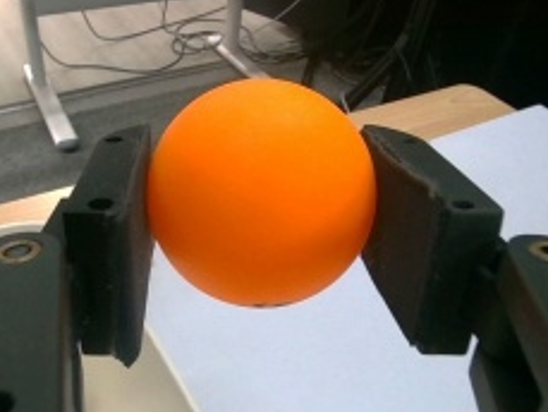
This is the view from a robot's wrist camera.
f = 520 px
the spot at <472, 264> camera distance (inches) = 3.3
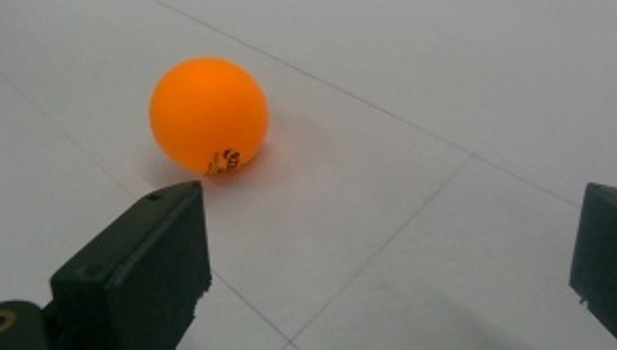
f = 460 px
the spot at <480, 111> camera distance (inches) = 7.1
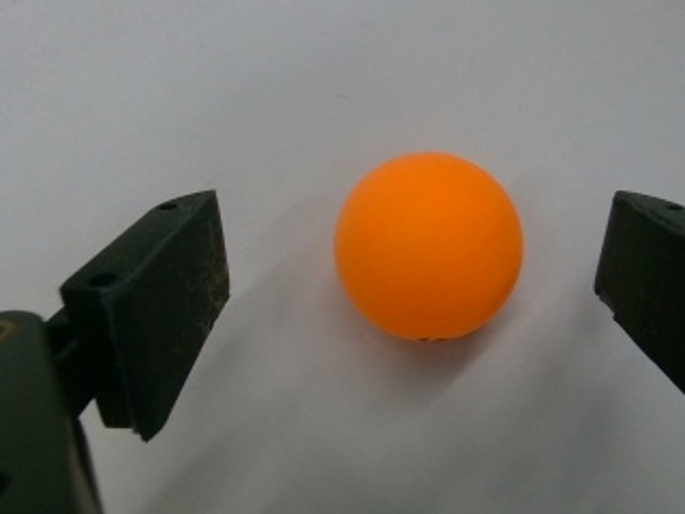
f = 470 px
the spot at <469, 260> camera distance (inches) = 3.3
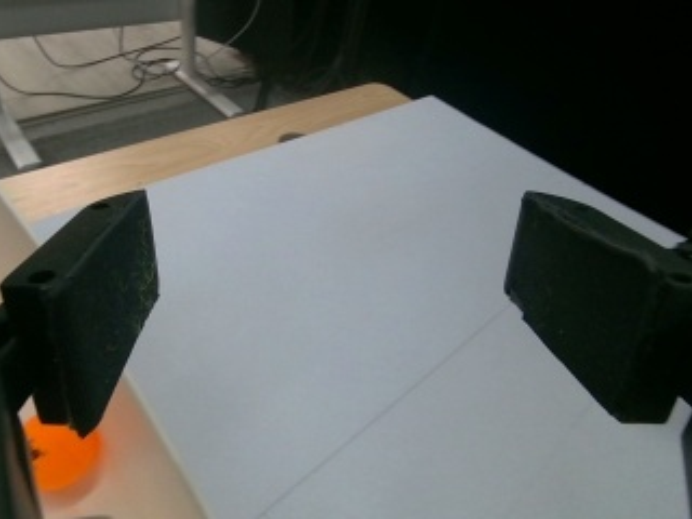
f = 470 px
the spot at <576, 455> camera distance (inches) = 13.2
